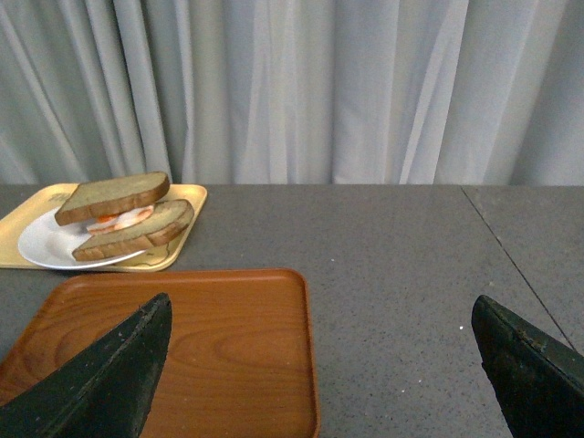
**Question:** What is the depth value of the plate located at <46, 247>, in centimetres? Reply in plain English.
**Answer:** The distance from the camera to the plate located at <46, 247> is 51.9cm.

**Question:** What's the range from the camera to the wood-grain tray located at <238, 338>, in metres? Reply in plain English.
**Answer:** In this image, the depth of the wood-grain tray located at <238, 338> is roughly 0.386m.

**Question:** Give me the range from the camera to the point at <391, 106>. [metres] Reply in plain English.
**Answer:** In this image, the depth of the point at <391, 106> is roughly 0.573m.

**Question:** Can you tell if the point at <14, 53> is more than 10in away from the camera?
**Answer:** yes

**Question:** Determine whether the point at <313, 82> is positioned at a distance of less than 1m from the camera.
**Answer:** yes

